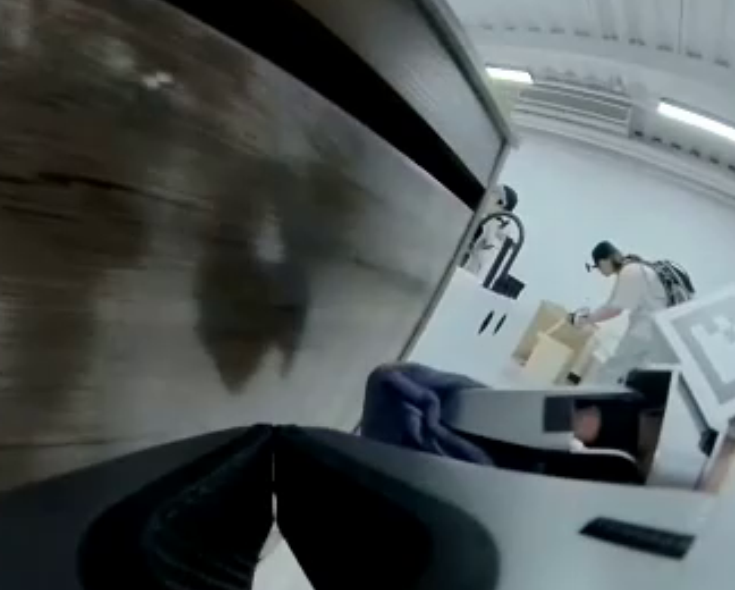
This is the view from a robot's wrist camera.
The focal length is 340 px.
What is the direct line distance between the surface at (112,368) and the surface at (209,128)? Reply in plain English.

distance from the surface at (112,368) to the surface at (209,128) is roughly 113mm

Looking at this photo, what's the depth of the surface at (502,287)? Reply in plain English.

The surface at (502,287) has a depth from the camera of 1338mm.

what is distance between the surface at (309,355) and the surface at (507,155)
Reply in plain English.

The 3D distance between the surface at (309,355) and the surface at (507,155) comes to 266mm.

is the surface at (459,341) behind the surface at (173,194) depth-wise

Yep

